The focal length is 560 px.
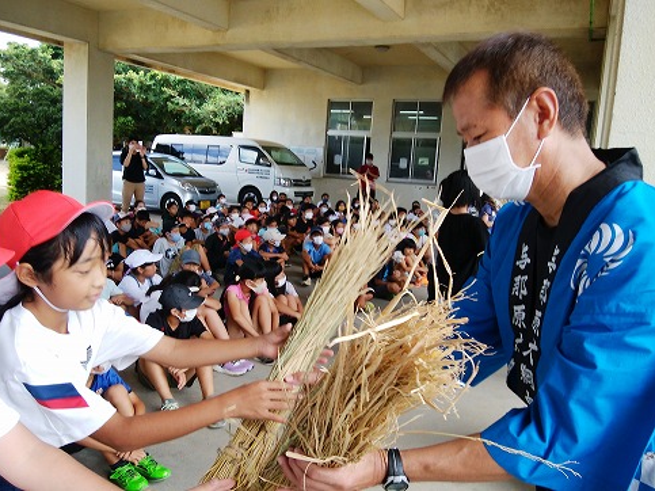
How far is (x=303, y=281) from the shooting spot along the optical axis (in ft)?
21.4

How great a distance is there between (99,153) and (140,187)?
1.02 m

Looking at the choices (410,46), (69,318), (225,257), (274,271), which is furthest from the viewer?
(410,46)

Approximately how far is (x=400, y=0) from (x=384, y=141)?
6.53 meters

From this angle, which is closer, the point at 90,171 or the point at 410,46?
the point at 90,171

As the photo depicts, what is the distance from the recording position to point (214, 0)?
7521 millimetres

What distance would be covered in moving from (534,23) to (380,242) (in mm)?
6162

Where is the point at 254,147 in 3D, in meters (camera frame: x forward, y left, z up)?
(11.79, 1.57, 2.10)

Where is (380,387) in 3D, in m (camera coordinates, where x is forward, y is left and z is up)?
(1.09, -0.10, -0.28)

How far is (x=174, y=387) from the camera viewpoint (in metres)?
3.44

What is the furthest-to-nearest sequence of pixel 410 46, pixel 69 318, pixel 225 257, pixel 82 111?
pixel 410 46, pixel 82 111, pixel 225 257, pixel 69 318

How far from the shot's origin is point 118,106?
1728 cm

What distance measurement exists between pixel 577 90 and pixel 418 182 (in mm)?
12181

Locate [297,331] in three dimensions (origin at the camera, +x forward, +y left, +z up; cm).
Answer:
(134, 7, -21)

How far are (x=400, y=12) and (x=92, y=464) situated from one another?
6.14 meters

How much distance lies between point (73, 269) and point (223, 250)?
16.4 ft

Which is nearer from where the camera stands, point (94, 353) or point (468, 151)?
point (468, 151)

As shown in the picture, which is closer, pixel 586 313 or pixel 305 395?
pixel 586 313

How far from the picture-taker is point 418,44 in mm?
8051

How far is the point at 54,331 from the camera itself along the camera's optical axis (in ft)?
4.85

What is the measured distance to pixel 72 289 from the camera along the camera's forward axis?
1.40 m

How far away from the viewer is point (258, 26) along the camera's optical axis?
7.77 metres

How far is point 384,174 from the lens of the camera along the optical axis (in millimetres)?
13366
